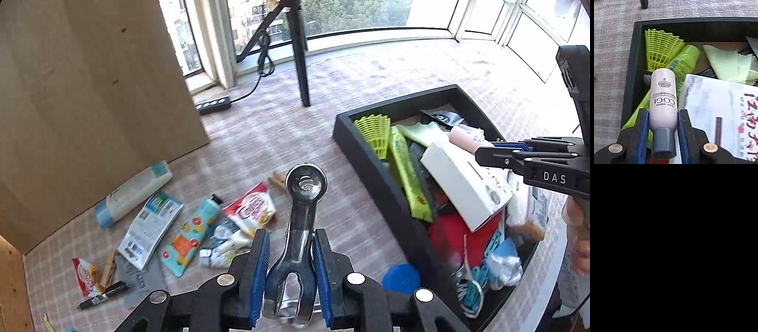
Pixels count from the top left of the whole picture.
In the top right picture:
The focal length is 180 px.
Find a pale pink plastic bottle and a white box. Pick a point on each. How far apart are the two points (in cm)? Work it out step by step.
Pale pink plastic bottle: at (662, 100), depth ≈ 11.6 cm
White box: at (735, 112), depth ≈ 17.0 cm
Difference across the image ≈ 7.9 cm
Depth difference = 17.0 − 11.6 = 5.4 cm
Total distance = √(difference across the image² + depth difference²) = √(7.9² + 5.4²) = 9.6 cm
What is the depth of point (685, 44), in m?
0.284
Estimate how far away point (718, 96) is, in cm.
18.0
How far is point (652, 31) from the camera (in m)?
0.246
